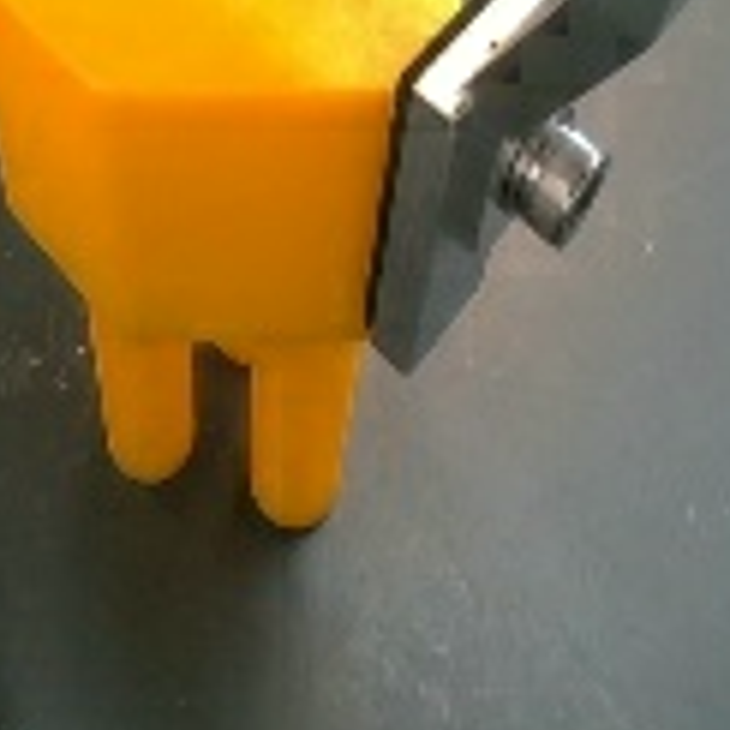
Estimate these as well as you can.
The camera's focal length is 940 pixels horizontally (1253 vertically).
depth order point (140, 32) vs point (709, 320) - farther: Point (709, 320).
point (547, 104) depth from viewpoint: 11.5 centimeters.
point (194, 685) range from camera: 18.1 centimeters.
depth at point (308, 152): 12.0 centimeters.
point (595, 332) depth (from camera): 22.8 centimeters.
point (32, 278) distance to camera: 20.9 centimeters.
